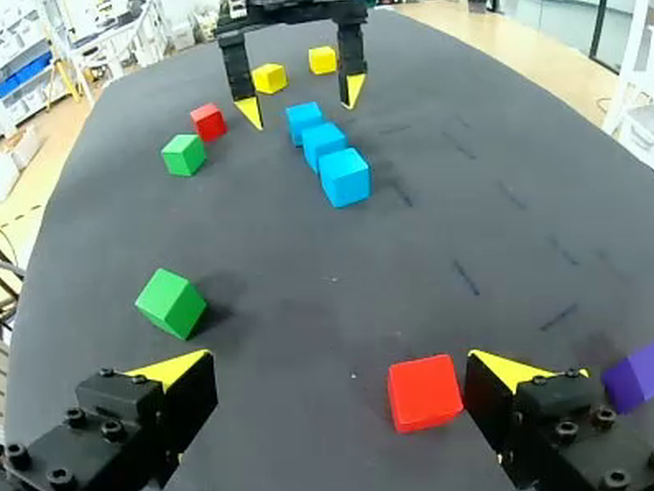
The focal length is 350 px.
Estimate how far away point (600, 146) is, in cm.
31.5
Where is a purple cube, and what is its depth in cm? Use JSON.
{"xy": [640, 365], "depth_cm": 13.5}
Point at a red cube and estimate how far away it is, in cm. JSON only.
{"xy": [424, 386], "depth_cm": 14.7}
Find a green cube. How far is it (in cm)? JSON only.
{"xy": [168, 299], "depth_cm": 18.6}
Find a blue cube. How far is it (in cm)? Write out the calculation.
Pixel: (344, 171)
Edge pixels: (339, 152), (353, 203)
Apparent size = sqrt((353 - 339)^2 + (203 - 152)^2) = 53 px
True size ≈ 4.1 cm
Distance from the camera = focal length * true size / apparent size = 350 * 4.1 / 53 = 27.1 cm
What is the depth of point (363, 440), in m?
0.16
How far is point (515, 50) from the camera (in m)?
2.45
